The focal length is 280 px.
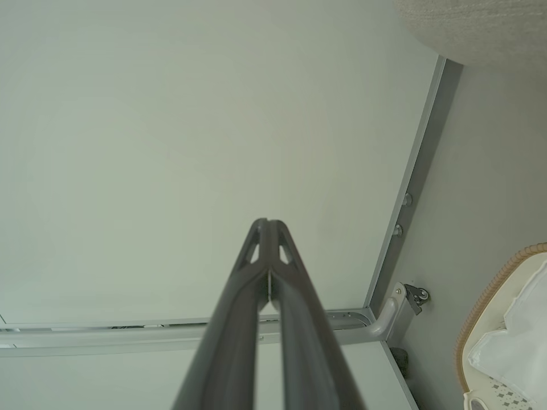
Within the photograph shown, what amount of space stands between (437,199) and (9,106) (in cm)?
98.3

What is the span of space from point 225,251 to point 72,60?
0.554m

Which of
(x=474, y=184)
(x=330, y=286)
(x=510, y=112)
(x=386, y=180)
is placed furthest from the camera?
(x=330, y=286)

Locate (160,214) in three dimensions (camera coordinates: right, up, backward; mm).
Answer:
(-284, -26, -690)

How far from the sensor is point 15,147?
21.77 inches

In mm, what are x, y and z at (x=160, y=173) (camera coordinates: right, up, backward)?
(-264, 74, -639)

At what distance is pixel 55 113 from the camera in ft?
1.766

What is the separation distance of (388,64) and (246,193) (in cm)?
42.3

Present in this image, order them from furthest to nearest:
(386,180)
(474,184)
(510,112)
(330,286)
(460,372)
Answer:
(330,286)
(386,180)
(474,184)
(510,112)
(460,372)

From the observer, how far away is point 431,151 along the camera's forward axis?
0.741 meters

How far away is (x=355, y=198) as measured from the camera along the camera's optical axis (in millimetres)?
746

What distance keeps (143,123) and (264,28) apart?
12.29 inches

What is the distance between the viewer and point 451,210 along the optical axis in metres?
0.672

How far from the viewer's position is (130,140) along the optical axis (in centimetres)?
59.2

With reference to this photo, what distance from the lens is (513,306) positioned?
0.402m

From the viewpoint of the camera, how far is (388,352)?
2.648ft

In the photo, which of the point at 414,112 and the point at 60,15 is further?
the point at 414,112

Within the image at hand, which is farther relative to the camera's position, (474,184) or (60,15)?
(474,184)

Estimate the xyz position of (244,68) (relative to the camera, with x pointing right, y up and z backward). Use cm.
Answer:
(-6.0, 27.7, -56.1)

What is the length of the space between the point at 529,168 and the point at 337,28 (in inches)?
16.85

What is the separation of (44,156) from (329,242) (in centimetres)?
73.2

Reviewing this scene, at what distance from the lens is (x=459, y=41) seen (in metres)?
0.247

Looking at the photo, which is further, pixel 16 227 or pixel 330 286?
pixel 330 286
